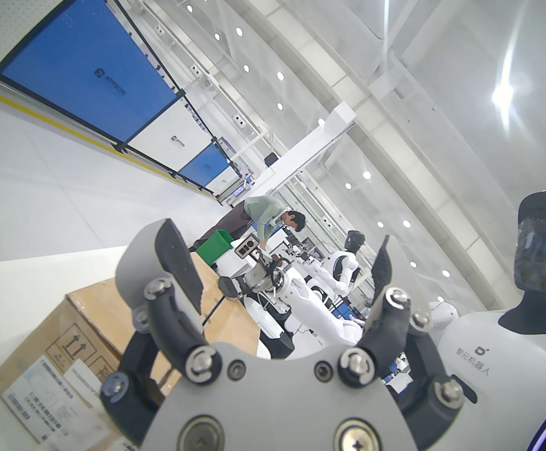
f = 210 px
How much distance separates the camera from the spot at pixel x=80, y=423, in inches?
6.6 inches
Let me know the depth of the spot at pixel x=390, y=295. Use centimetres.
7.9 centimetres
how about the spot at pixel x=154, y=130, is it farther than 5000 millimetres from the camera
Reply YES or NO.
NO
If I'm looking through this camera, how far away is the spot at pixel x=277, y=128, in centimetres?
605.5 centimetres
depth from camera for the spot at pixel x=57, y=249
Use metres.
1.098 metres
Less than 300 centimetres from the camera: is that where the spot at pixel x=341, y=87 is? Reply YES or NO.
NO
